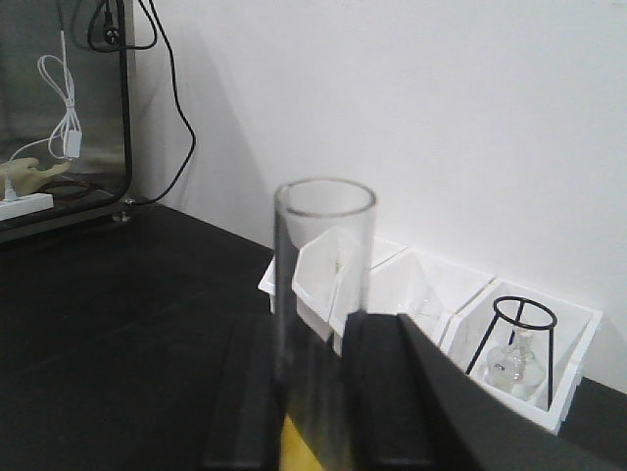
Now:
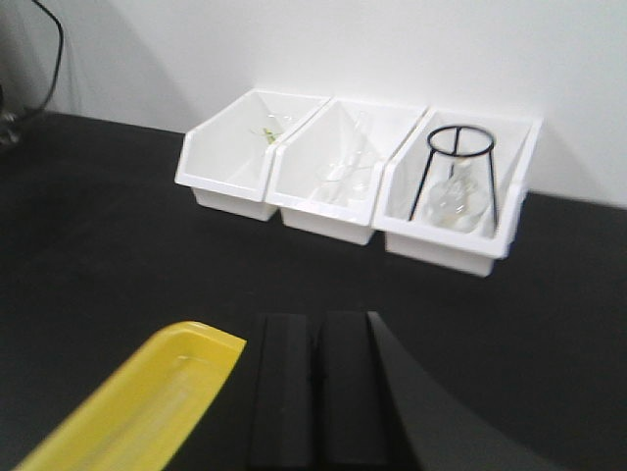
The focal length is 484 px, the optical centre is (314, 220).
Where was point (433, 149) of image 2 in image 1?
[497, 314]
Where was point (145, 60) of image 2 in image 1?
[255, 181]
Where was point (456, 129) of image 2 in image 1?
[520, 301]
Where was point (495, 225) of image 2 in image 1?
[549, 399]
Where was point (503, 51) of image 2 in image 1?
[572, 244]
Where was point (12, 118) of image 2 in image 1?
[131, 202]
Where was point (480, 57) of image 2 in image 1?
[551, 244]
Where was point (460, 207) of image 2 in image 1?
[517, 374]
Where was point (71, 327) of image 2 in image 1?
[141, 393]
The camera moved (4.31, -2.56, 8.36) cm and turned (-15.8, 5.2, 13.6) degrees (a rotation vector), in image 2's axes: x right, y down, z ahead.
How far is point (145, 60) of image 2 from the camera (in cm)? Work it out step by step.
In image 1: (255, 181)
Lens distortion: small
Corrected for the turn = (255, 181) rotated by (15.8, -5.2, -13.6) degrees = (180, 61)
Parallax in x = 180 - 145 = 35 px
Pixels from centre = 180 - 314 = -134 px
Depth = (focal length * move right - pixels from centre * move ahead) / parallax = (484 * 4.31 - (-134) * 8.36) / 35 = (2086.04 - (-1120.24)) / 35 = 3206.28 / 35 = 91.6 cm
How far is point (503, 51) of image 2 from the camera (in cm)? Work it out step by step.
In image 1: (572, 244)
Lens distortion: small
Corrected for the turn = (572, 244) rotated by (15.8, -5.2, -13.6) degrees = (510, 55)
Parallax in x = 510 - 503 = 7 px, too small to triangulate
Depth by eye ~ 64.0 cm
